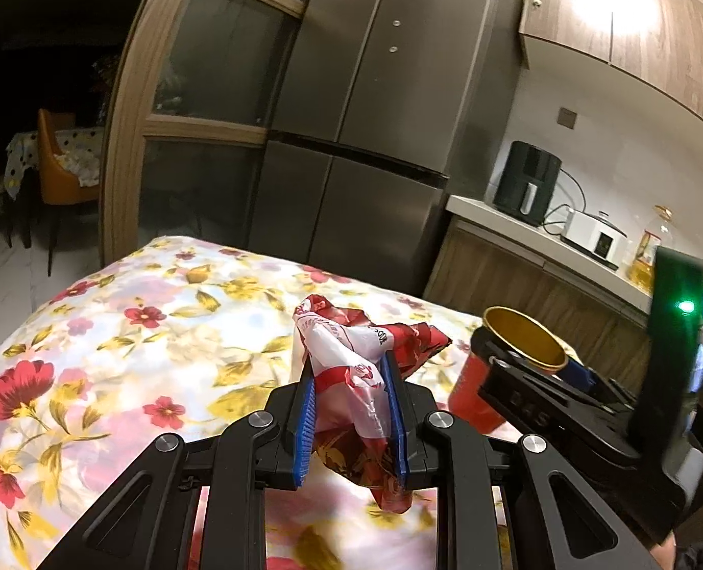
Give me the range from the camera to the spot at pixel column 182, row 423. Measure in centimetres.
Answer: Approx. 17.2 cm.
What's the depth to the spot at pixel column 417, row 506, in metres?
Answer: Approx. 0.171 m.
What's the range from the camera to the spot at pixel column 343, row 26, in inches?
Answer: Approx. 30.8 in.
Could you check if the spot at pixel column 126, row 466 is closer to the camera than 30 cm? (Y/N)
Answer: Y.
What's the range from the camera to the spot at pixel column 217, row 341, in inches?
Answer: Approx. 10.3 in.
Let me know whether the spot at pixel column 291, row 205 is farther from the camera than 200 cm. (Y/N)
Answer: N.
